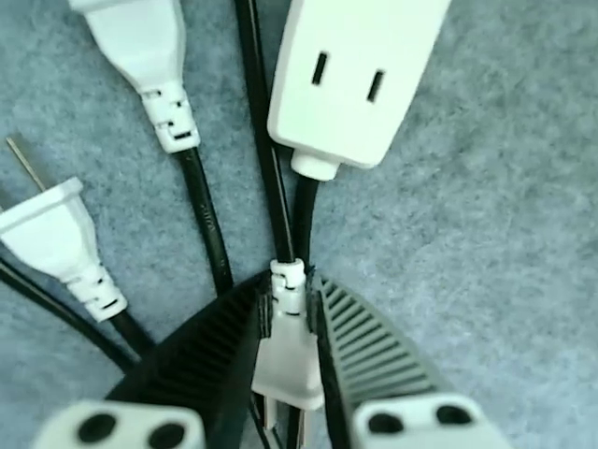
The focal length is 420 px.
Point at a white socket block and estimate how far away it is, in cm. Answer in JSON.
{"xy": [360, 79], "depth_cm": 8.9}
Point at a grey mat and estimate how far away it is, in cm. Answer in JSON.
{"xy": [486, 234], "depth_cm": 11.8}
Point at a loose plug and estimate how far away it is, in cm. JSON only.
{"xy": [51, 238], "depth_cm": 10.4}
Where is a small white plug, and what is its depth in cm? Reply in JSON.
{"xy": [285, 360], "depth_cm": 12.4}
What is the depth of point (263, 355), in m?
0.124
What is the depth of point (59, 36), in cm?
10.1
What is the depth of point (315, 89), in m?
0.091
